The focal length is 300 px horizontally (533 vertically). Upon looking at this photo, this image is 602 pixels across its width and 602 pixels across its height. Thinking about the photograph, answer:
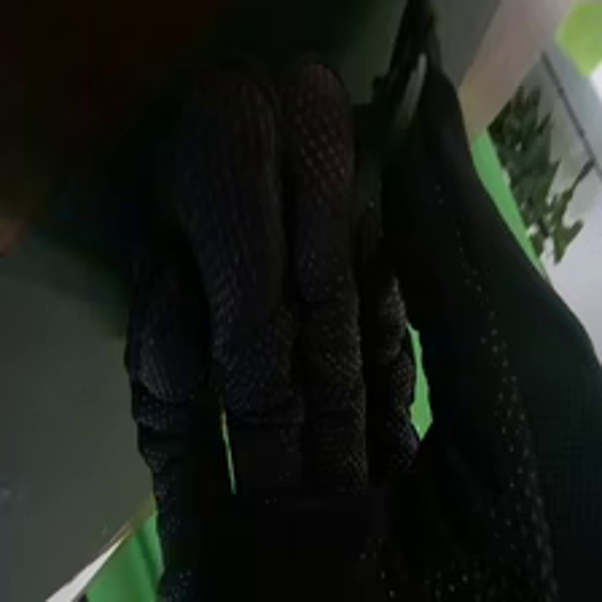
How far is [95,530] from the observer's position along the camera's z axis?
11.39 inches

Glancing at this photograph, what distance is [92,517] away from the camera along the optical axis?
0.26m
